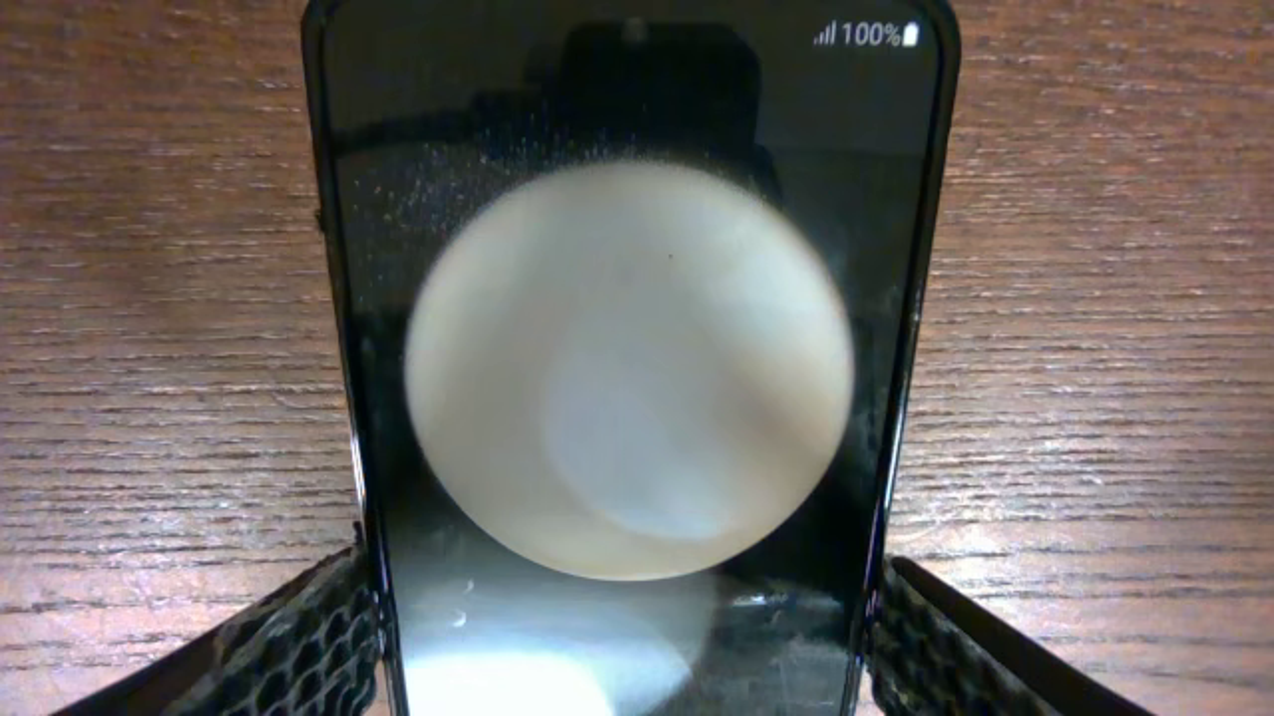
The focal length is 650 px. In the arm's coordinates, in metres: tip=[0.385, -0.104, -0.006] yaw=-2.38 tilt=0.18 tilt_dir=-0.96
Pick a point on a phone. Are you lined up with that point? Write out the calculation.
Phone: pixel (628, 400)
Going straight down, the gripper lands at: (632, 588)
Error right in the image ~ -0.001 m
Error up in the image ~ 0.029 m
Image right, in the arm's axes = (cos(yaw), sin(yaw)) = (cos(-2.38), sin(-2.38)) = (-0.724, -0.690)
Image up, in the arm's axes = (-sin(yaw), cos(yaw)) = (0.690, -0.724)
Move = error right * image right + error up * image up = -0.001 * (-0.724, -0.690) + 0.029 * (0.690, -0.724) = (0.021, -0.020) m
Goal = tip + move = (0.385, -0.104) + (0.021, -0.020) = (0.406, -0.124) m
Length of the move = sqrt(0.021**2 + (-0.020)**2) = 0.029 m
Lined up (within 0.02 m)? 0.029 >= 0.02, so no
